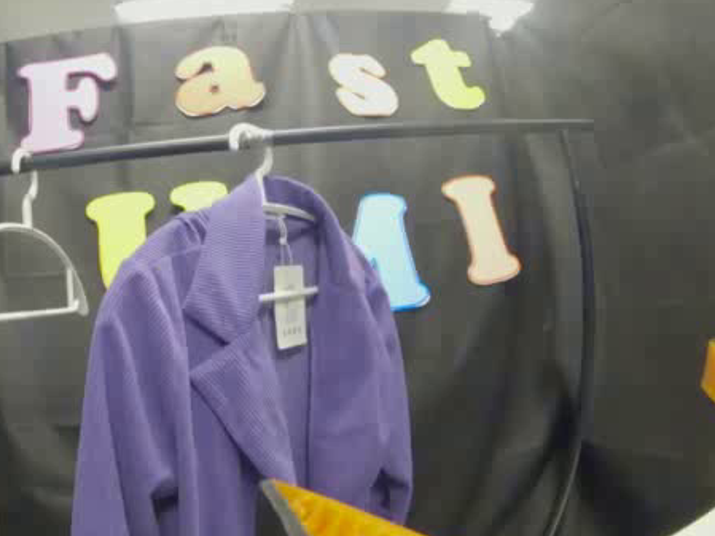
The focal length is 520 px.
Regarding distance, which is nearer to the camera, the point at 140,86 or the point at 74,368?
the point at 74,368

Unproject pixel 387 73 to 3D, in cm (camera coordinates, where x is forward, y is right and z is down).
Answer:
(133.6, 12.6, -58.5)

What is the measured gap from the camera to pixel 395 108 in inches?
51.19

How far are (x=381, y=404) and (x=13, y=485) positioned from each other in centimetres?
84.1

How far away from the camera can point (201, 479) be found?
1.324ft

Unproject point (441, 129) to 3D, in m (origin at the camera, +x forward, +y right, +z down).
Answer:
(0.587, 0.111, -0.176)

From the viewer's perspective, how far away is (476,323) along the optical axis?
1.14 metres

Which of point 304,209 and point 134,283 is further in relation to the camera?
point 304,209

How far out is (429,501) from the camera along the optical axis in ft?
3.37

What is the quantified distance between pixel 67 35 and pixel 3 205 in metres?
0.64

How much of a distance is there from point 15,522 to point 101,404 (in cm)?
85.7

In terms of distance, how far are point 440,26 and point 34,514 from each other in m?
1.83

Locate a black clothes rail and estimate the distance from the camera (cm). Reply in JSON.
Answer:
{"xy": [206, 142], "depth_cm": 51.0}

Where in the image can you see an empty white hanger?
[0,272]

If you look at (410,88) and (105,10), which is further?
(105,10)

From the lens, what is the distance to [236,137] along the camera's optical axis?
51.2 centimetres

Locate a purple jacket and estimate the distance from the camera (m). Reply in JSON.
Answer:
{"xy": [228, 438], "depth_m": 0.420}

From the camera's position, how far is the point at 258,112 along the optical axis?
1.23 metres

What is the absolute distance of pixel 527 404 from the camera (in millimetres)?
1115

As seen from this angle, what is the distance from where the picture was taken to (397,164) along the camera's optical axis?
123.0 cm
